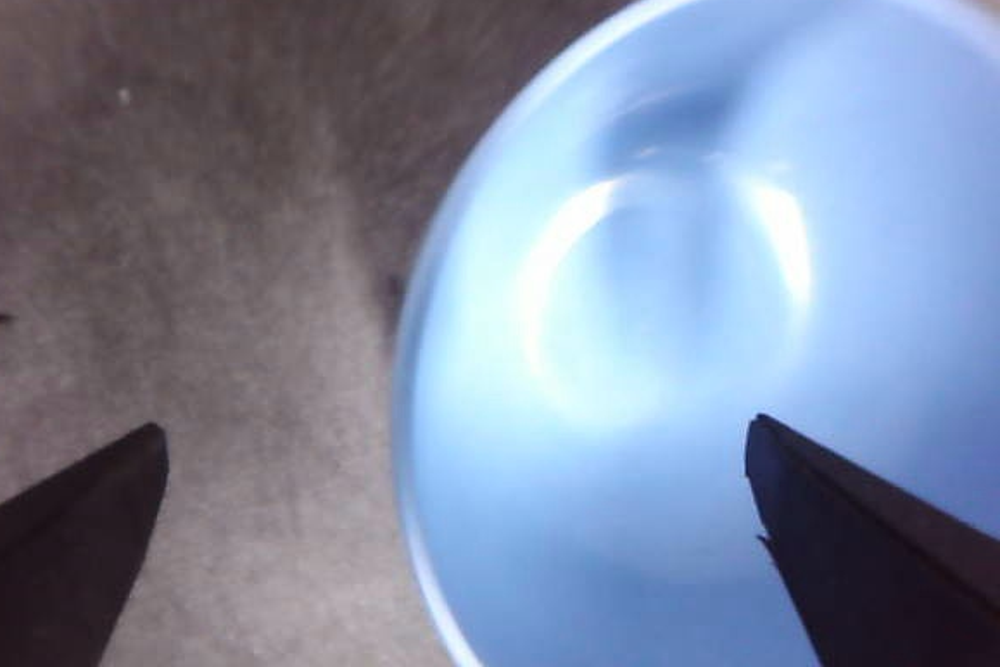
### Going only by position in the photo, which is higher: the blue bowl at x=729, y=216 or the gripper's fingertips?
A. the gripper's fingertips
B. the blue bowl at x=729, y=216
B

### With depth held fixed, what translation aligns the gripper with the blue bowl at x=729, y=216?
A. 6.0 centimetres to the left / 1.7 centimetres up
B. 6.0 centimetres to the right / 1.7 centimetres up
B

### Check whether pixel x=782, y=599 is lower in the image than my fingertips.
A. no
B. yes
B

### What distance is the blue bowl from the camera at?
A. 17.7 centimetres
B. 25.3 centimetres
A

